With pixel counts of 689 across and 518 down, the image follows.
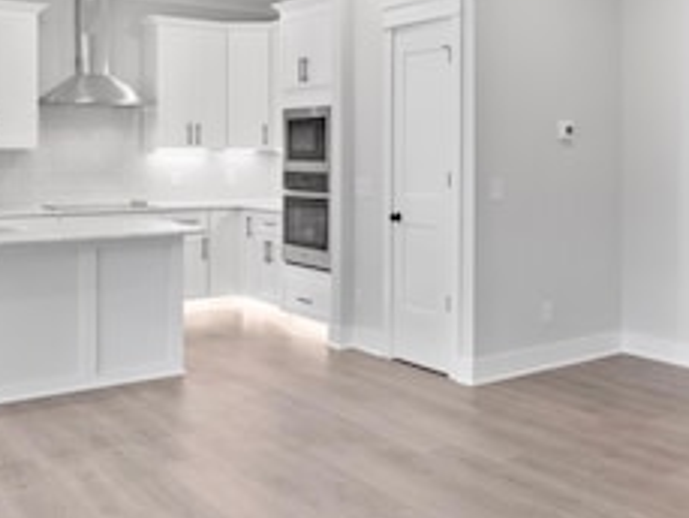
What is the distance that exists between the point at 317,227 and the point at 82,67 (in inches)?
99.0

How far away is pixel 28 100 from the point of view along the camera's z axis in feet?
24.6

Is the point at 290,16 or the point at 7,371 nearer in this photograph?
the point at 7,371

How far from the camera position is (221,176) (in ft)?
28.6

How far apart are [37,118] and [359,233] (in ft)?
9.69

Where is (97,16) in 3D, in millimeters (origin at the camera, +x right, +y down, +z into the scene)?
(-2001, -2040, 7934)

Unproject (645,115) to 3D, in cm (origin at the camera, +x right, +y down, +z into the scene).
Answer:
(198, -94, 574)

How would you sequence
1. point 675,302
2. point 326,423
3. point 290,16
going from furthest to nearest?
point 290,16 > point 675,302 > point 326,423

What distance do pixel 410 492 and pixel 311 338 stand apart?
3136 mm

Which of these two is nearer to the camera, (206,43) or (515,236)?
(515,236)

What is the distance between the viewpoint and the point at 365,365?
5.95 meters

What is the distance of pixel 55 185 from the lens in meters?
8.11

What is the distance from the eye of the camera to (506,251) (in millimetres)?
5488

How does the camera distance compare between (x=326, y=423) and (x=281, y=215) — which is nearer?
(x=326, y=423)

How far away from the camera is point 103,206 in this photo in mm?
7994

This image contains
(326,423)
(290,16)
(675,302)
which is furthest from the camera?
(290,16)

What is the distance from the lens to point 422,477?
3.93m

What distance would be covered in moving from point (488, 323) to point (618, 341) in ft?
3.80

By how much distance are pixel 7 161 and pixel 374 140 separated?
3.29 metres

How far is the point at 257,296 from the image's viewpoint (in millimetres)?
8193

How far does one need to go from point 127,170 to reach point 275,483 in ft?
16.3

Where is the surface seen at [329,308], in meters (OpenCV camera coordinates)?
(-0.07, 0.33, 6.72)

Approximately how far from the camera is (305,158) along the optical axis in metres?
7.15
